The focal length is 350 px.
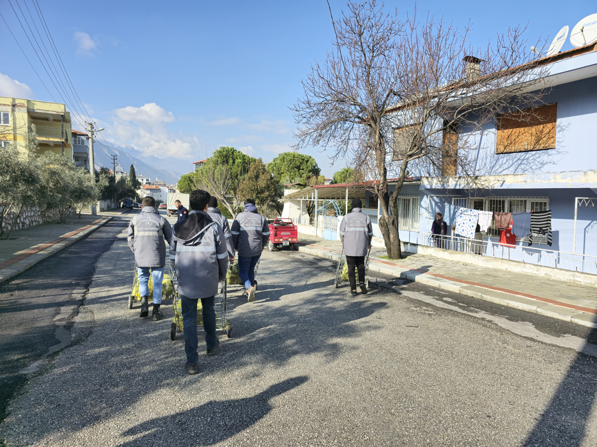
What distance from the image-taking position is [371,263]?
37.3 ft

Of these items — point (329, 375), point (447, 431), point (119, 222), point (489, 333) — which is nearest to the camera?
point (447, 431)

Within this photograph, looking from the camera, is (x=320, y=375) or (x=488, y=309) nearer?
(x=320, y=375)

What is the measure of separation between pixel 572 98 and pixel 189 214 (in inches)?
455

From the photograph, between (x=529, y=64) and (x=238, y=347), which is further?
(x=529, y=64)

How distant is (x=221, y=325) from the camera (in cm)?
466

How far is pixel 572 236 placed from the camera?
10203 mm

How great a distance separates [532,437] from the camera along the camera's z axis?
2771mm

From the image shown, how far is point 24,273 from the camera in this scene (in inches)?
345

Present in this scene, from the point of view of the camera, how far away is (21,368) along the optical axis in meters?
3.75

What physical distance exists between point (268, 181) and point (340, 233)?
20621 mm

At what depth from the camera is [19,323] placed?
518 centimetres

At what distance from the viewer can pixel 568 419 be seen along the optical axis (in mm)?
3029

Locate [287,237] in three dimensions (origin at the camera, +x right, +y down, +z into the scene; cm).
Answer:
(-46, 60, 1467)

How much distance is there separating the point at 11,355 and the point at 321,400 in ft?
12.0

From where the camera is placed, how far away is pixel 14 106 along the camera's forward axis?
40.8m

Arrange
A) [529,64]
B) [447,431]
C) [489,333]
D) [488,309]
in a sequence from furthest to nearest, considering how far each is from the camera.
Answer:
[529,64]
[488,309]
[489,333]
[447,431]

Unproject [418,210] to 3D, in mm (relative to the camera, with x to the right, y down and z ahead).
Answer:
(5314, -567, 15469)

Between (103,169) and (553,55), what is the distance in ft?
245

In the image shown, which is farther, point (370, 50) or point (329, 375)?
point (370, 50)

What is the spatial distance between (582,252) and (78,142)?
66178mm

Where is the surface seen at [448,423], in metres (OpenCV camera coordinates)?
(1.26, 1.67, 2.93)

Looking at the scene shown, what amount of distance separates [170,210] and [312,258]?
35.0 m
